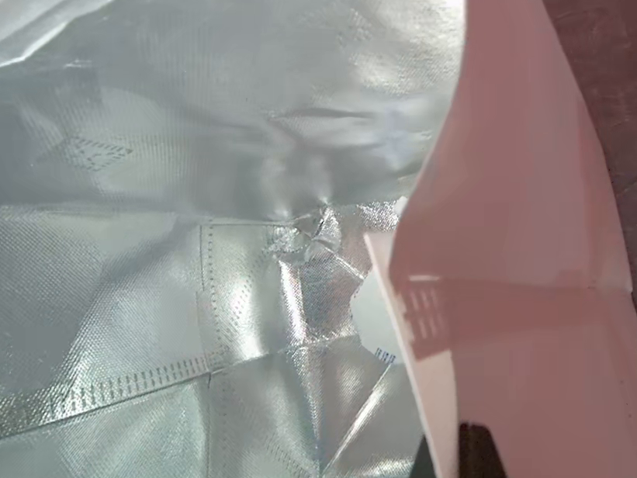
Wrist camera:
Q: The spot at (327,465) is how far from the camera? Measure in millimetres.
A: about 344 mm
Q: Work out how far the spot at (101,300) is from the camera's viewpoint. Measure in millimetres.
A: about 294 mm
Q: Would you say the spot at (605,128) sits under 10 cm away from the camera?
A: no
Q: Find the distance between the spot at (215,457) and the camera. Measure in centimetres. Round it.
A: about 35 cm
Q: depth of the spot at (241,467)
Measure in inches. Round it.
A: about 14 in
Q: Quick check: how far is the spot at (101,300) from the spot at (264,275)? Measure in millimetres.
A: about 98 mm
